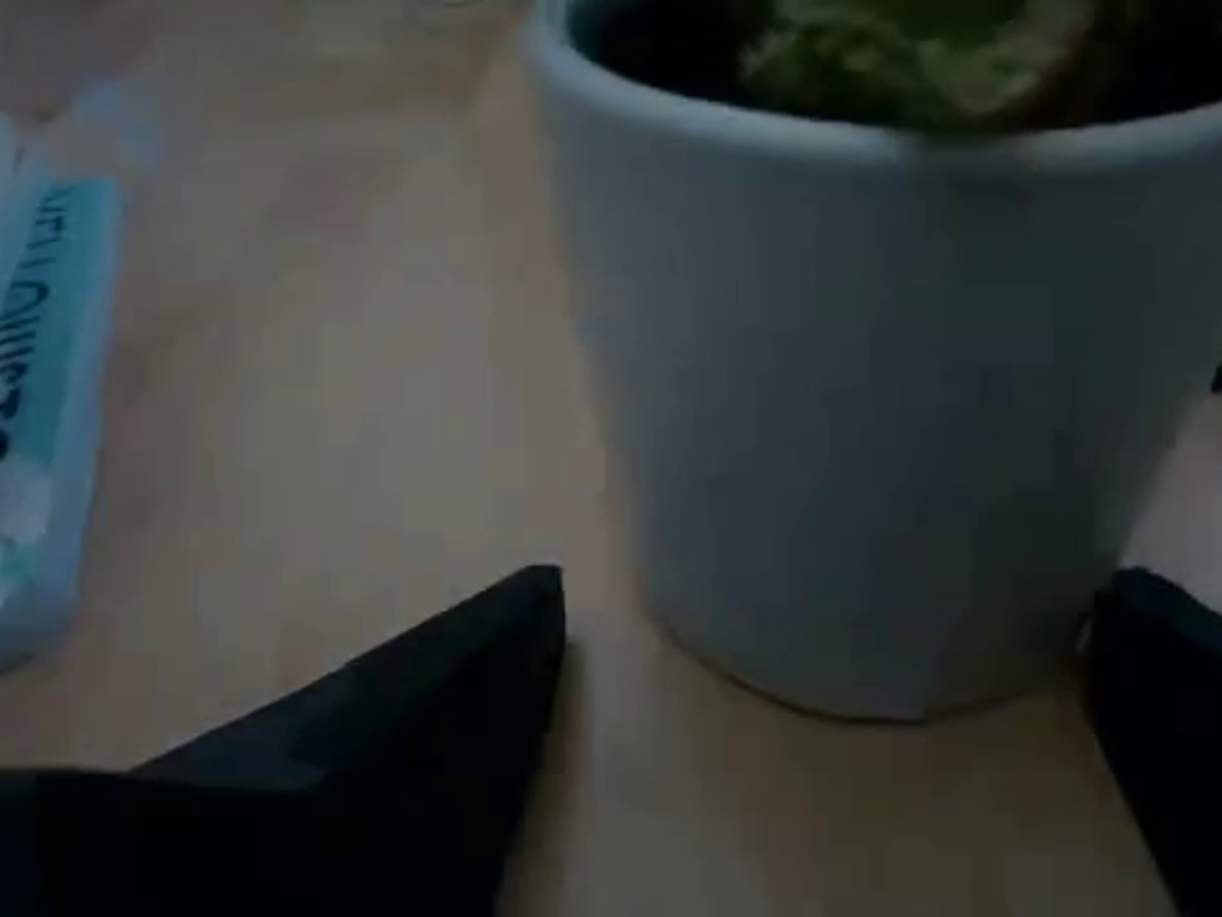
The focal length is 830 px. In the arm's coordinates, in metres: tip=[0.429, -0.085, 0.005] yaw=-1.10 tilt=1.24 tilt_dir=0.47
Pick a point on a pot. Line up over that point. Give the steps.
Pot: pixel (935, 383)
Spot straight below the gripper: (814, 629)
Error right in the image ~ 0.005 m
Error up in the image ~ -0.019 m, after correcting for the viewing angle (in raw pixels, the point is above the landing spot)
Image right, in the arm's axes = (cos(yaw), sin(yaw)) = (cos(-1.10), sin(-1.10)) = (0.454, -0.891)
Image up, in the arm's axes = (-sin(yaw), cos(yaw)) = (0.891, 0.454)
Move = error right * image right + error up * image up = 0.005 * (0.454, -0.891) + (-0.019) * (0.891, 0.454) = (-0.015, -0.013) m
New position = tip + move = (0.429, -0.085) + (-0.015, -0.013) = (0.414, -0.098) m
Distance to move = sqrt((-0.015)**2 + (-0.013)**2) = 0.01985 m
Lined up before moving (within 0.02 m)? 0.01985 < 0.02, so yes
